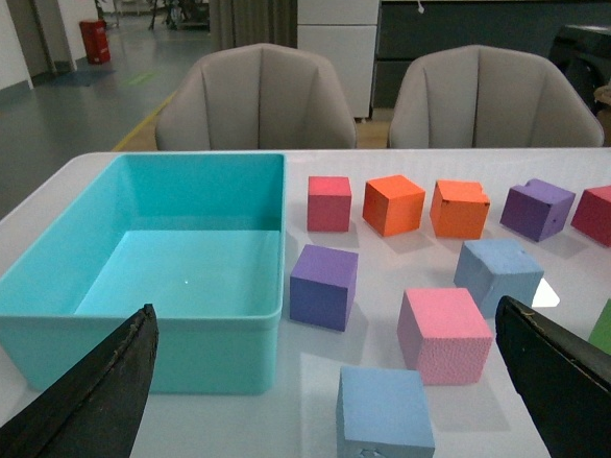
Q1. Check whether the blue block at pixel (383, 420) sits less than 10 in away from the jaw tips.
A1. yes

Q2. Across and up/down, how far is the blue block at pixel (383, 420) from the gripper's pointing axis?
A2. right by 2.4 in, down by 7.4 in

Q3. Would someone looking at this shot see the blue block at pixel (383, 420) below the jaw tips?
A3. yes

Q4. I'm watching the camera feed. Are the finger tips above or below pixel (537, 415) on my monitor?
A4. above

